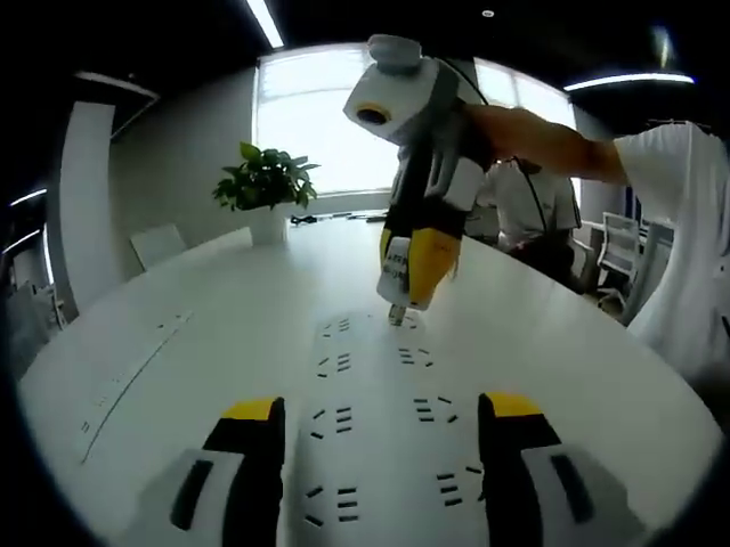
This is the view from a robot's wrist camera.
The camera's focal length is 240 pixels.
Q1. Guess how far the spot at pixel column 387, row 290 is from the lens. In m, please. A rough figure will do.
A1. It's about 0.17 metres away.

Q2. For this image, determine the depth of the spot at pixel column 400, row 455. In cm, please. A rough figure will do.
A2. Roughly 8 centimetres from the viewpoint.

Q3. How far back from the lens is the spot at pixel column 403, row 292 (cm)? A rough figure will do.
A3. About 16 centimetres from the camera.

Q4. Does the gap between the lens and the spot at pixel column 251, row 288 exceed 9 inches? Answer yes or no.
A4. Yes.

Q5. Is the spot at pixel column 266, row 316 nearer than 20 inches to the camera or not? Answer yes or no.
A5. Yes.

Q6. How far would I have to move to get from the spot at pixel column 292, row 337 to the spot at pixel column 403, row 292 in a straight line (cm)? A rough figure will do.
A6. Looks like 13 centimetres.

